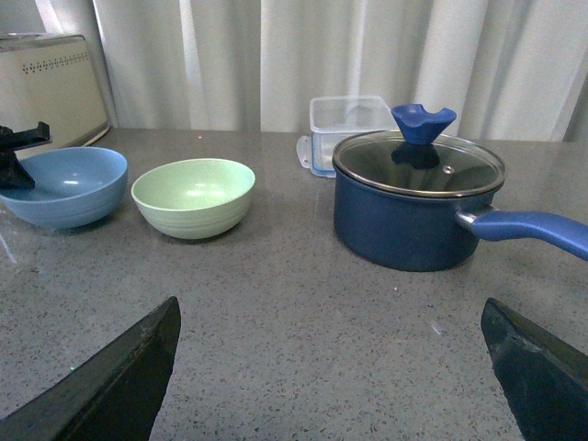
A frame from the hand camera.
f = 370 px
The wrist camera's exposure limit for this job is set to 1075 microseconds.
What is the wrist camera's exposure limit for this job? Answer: The exposure limit is 1075 microseconds.
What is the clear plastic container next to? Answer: The clear plastic container is next to the pot, just behind it.
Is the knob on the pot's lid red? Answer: No, the knob is blue.
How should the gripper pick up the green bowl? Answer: Pinch its rim gently and keep it level.
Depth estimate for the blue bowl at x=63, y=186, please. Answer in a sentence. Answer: It's roughly 47.0 centimetres from the lens.
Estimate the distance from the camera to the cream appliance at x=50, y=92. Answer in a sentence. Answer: Its depth is about 59.7 centimetres.
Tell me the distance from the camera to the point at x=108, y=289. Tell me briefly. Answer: 34.1 centimetres from the camera.
